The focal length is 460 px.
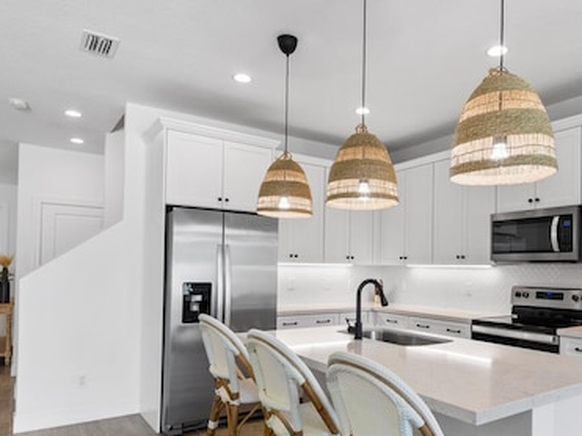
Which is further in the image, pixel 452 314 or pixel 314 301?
pixel 314 301

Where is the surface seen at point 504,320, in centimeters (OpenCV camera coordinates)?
(179, 86, 361)

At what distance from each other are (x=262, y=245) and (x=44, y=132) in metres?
3.07

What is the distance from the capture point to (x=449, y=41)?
2.89 metres

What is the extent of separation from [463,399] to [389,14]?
7.09ft

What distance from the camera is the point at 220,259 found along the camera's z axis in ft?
13.4

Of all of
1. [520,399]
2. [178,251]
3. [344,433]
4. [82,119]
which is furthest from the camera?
[82,119]

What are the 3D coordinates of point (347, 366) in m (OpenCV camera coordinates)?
(0.17, 0.44, 1.33)

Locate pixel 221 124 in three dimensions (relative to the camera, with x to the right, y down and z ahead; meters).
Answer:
(-0.66, -0.92, 4.90)

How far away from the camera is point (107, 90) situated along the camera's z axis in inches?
167

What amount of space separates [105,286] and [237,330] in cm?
124

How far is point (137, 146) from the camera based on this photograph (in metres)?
4.54

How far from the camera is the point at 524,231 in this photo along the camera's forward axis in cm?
361

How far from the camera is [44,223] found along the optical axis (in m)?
6.33

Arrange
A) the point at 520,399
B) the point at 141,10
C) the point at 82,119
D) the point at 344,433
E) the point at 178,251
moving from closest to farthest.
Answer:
the point at 520,399
the point at 344,433
the point at 141,10
the point at 178,251
the point at 82,119

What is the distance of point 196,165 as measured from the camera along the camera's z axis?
4166 mm

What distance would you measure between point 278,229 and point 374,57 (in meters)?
1.87

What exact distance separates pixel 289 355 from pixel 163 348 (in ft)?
8.10

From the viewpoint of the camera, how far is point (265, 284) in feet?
14.0

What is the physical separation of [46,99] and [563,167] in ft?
14.6

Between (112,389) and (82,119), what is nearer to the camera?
(112,389)

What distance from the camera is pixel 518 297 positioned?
3847 millimetres

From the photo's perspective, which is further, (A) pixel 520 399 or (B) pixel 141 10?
(B) pixel 141 10
